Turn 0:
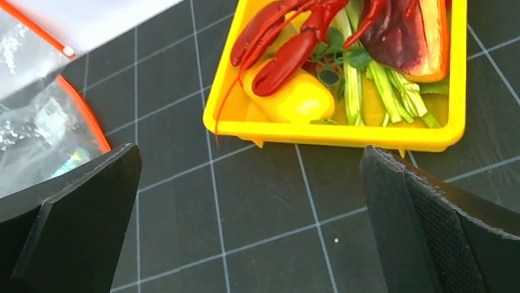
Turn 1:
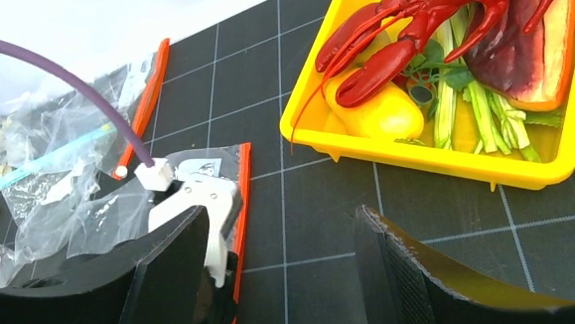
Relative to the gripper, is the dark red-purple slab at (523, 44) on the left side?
No.
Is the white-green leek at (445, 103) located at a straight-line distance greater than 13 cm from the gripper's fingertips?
Yes.
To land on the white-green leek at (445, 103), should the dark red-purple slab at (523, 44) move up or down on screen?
Down.
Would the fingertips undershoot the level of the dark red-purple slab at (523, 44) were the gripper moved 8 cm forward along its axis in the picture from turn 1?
Yes.
